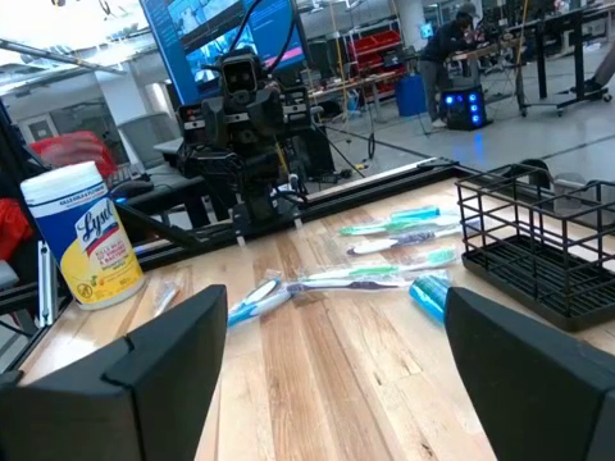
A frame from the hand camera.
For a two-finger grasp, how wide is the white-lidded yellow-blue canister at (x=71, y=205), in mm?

Approximately 107 mm.

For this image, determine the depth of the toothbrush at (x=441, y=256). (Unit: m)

Looks like 0.504 m.

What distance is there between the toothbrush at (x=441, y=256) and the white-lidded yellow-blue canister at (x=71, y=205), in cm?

I get 50.9 cm.

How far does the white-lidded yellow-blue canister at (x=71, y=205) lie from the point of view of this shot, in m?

Looks like 0.589 m.

